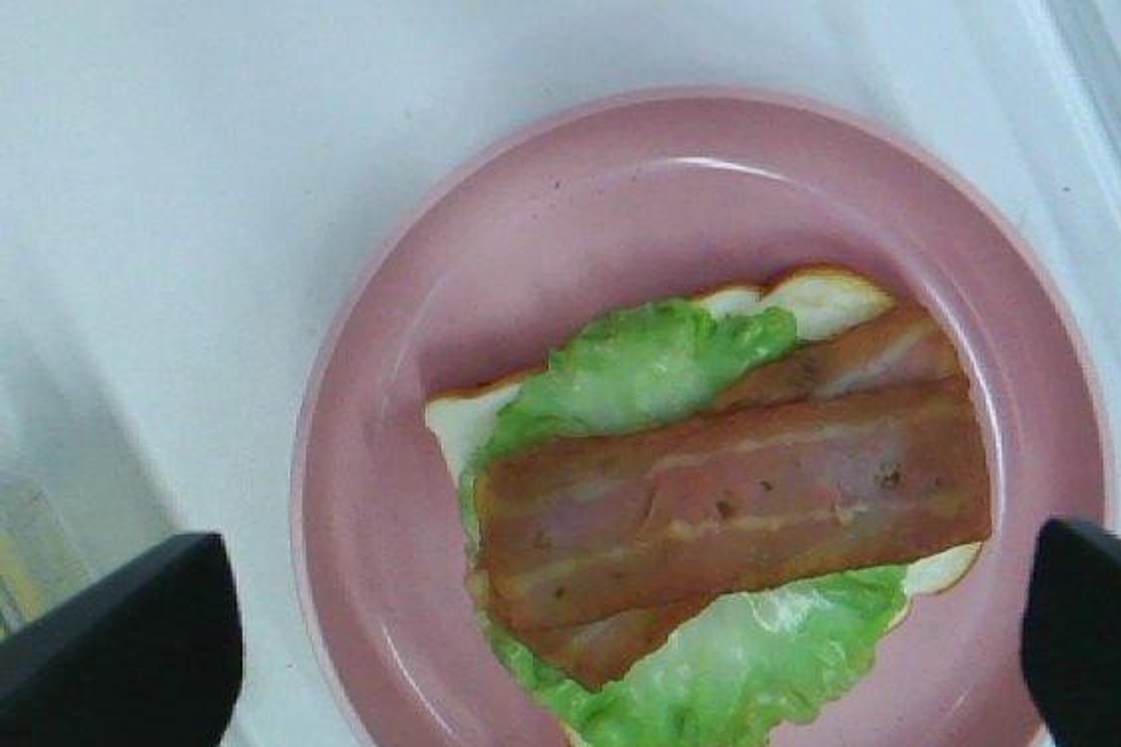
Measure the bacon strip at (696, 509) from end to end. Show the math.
Actual size ~ 12.6 cm
Edges: (482, 546), (982, 460)
Size in the image = sqrt((982 - 482)**2 + (546 - 460)**2) = 507 px
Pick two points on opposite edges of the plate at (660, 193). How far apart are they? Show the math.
Actual size ~ 20.5 cm
Edges: (295, 472), (1110, 472)
Size in the image = 1110 - 295 = 815 px
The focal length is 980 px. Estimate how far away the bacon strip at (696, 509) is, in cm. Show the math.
Depth = focal length * actual size / size in the image = 980 * 12.6 / 507 = 24.4 cm
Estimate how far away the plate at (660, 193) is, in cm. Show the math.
Depth = focal length * actual size / size in the image = 980 * 20.5 / 815 = 24.7 cm
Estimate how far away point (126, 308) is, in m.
0.26
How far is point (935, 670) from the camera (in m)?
0.28
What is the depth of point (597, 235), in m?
0.27
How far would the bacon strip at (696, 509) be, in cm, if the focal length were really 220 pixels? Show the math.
Depth = focal length * actual size / size in the image = 220 * 12.6 / 507 = 5.5 cm
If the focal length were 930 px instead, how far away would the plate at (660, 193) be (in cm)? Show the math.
Depth = focal length * actual size / size in the image = 930 * 20.5 / 815 = 23.4 cm
